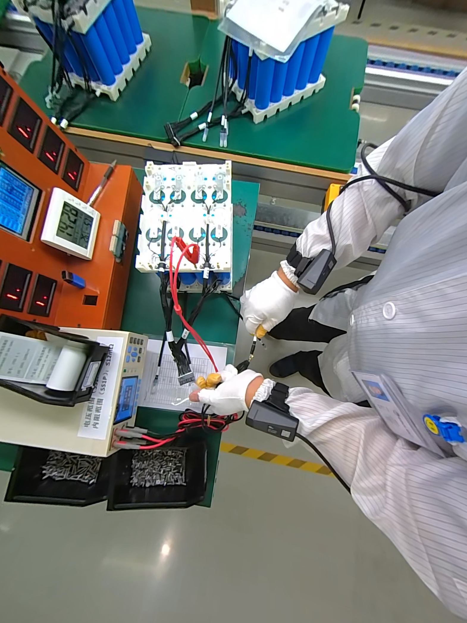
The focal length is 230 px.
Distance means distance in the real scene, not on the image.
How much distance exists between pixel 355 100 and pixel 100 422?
105.0 cm

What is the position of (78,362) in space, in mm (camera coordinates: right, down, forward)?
(-270, 89, 393)

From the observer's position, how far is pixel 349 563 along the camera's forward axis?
125.9 cm

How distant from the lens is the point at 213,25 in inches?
28.24

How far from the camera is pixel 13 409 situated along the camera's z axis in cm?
41.3

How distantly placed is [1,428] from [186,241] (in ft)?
1.591

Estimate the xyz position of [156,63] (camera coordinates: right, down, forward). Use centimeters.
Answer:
(-23.3, -74.8, 68.0)

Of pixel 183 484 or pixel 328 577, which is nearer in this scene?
pixel 183 484

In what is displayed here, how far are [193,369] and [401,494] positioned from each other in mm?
404

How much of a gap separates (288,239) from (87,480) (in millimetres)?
998

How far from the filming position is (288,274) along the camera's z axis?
0.401 metres

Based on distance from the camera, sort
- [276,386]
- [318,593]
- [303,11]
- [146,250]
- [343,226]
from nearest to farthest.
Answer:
[343,226], [276,386], [146,250], [303,11], [318,593]

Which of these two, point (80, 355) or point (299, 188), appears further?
point (299, 188)

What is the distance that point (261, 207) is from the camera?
3.441 feet

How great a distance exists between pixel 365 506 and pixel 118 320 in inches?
21.69

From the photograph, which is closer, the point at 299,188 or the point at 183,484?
the point at 183,484

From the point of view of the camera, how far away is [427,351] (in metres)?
0.219

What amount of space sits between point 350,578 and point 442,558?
1.666 m

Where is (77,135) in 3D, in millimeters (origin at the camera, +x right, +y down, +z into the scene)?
(-444, -501, 642)

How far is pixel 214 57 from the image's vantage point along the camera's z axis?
68.3cm

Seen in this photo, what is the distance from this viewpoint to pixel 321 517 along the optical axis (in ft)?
4.913

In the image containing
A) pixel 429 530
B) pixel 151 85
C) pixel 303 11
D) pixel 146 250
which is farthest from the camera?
pixel 151 85

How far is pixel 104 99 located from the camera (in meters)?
0.645
